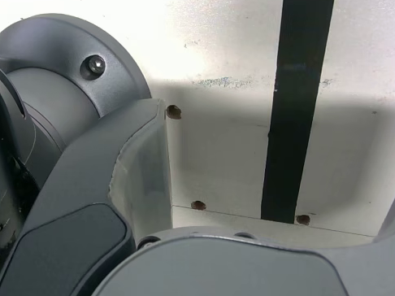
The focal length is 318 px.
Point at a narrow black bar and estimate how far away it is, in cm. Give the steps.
Position in the image: (301, 81)
Endpoints: (275, 78), (318, 86)
Apparent size = √((318 - 275)² + (86 - 78)²) = 44 px
Actual size ≈ 2.0 cm
Distance = focal length × actual size / apparent size = 318 × 2.0 / 44 = 14.5 cm
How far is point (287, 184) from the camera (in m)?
0.18
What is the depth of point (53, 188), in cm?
8.1
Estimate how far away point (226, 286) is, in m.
0.05
